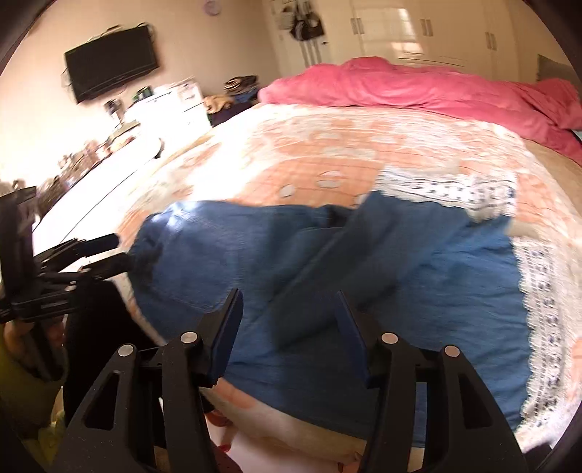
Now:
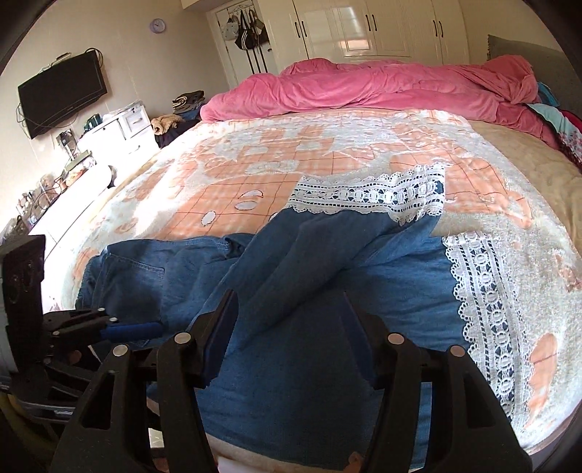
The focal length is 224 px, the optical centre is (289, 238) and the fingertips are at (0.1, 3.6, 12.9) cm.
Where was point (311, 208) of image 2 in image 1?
[397, 195]
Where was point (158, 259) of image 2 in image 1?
[236, 223]
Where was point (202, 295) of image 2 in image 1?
[299, 261]
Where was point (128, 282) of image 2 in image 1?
[198, 243]
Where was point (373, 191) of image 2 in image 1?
[452, 188]
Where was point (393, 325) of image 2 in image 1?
[477, 306]
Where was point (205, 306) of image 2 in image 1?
[304, 272]
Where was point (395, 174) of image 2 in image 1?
[472, 176]
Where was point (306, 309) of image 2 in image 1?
[407, 285]
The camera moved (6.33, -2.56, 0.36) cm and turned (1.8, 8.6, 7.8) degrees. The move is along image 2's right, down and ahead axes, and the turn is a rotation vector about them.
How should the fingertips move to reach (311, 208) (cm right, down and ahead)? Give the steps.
In image 1: (397, 195)
Lens distortion: too large to triangulate
Depth ≈ 27.2 cm
Right of the camera = (x - centre x) · depth / focal length = (311 - 289) · 27.2 / 224 = 2.7 cm
Down from the camera = (y - centre y) · depth / focal length = (208 - 238) · 27.2 / 224 = -3.6 cm
From the fingertips = (right, down, depth) - fingertips = (2.7, -3.6, 27.2) - (0.1, 3.6, 12.9) = (2.6, -7.2, 14.3) cm
Is that point where the fingertips would close? no
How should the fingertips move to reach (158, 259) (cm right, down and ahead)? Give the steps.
In image 1: (236, 223)
Lens distortion: too large to triangulate
Depth ≈ 25.6 cm
Right of the camera ≈ -17.2 cm
Down from the camera ≈ 2.8 cm
From the fingertips = (right, down, depth) - fingertips = (-17.2, 2.8, 25.6) - (0.1, 3.6, 12.9) = (-17.3, -0.8, 12.7) cm
Is that point where the fingertips would close? no
